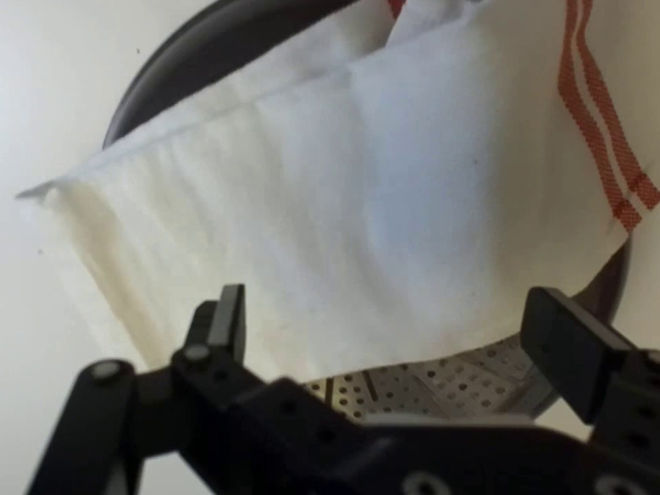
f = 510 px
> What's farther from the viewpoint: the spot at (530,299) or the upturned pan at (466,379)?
The upturned pan at (466,379).
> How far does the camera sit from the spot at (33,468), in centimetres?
39.7 centimetres.
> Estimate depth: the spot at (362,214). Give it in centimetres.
22.3 centimetres.
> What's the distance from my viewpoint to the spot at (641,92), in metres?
0.237 metres.
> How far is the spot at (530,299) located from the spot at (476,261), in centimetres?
5.3 centimetres.
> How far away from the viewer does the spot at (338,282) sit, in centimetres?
24.0 centimetres.
